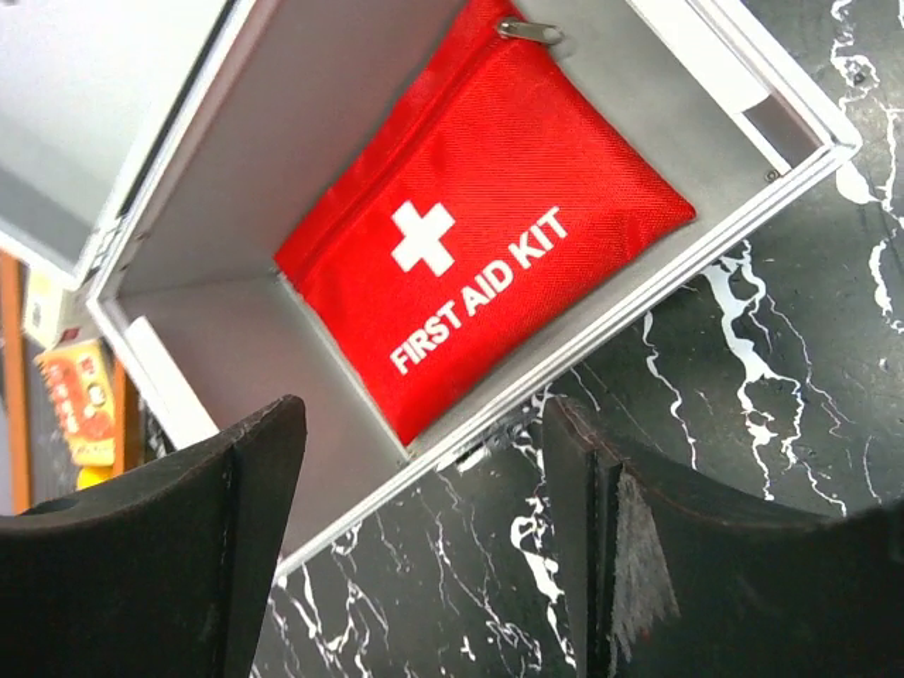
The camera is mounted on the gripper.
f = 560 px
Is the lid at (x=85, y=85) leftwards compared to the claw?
Yes.

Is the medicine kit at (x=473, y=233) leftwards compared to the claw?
No.

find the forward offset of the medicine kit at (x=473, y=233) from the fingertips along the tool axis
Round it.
About 11 centimetres along the axis.

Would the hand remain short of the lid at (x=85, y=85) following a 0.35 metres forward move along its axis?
No.

